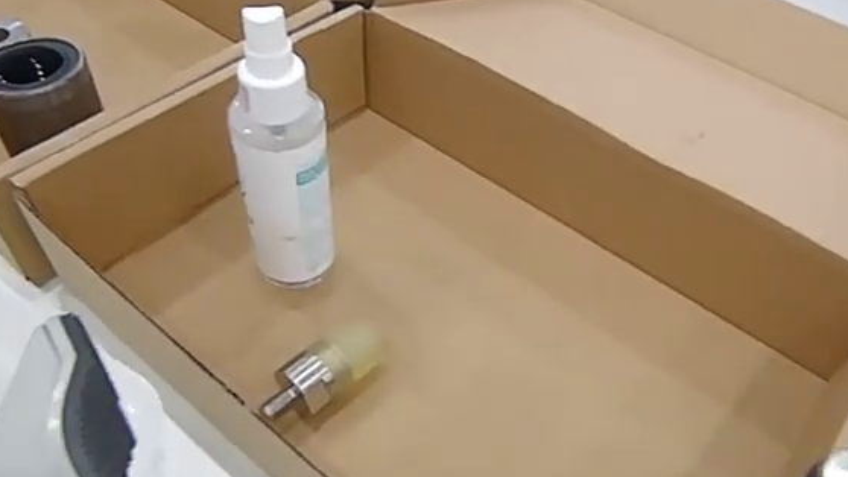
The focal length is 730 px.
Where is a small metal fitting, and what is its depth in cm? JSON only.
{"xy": [324, 374], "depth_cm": 30.9}
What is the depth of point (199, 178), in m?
0.377
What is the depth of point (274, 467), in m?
0.272
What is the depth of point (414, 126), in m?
0.441
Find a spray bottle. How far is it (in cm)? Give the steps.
Pixel: (280, 164)
Endpoints: (233, 150), (325, 142)
Size in the image = √((325 − 233)² + (150 − 142)²) = 92 px
Actual size ≈ 3.8 cm
Depth = focal length × actual size / size in the image = 730 × 3.8 / 92 = 30.2 cm
